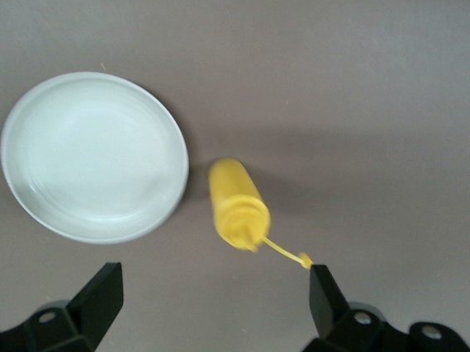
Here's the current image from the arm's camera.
| lateral correction for the yellow mustard bottle | right 1cm |
| the beige-white plate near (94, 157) vertical misalignment, end effector frame | up 3cm |
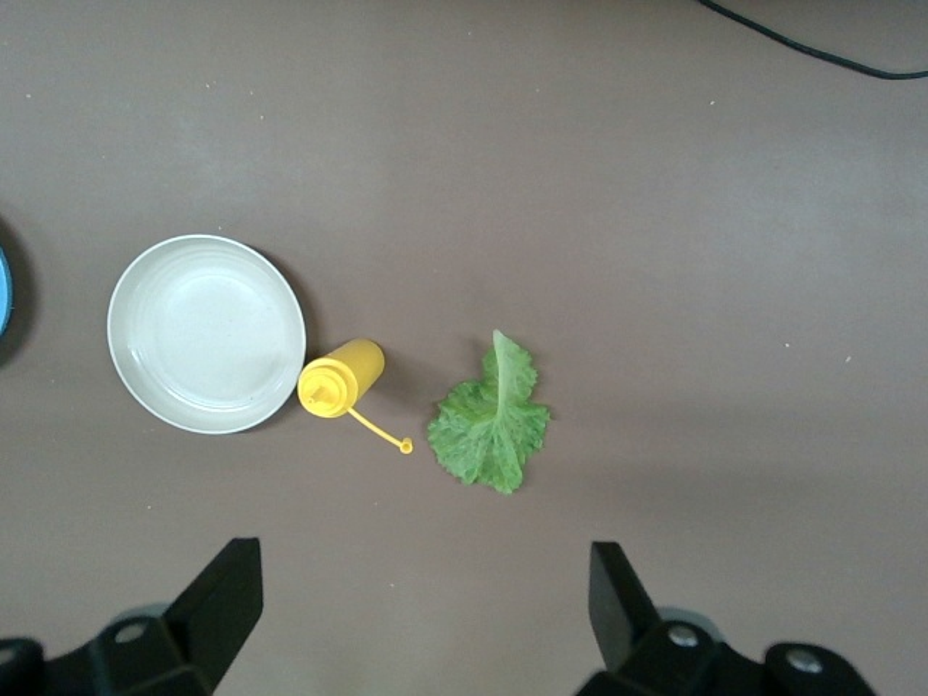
| lateral correction for the lettuce | right 4cm |
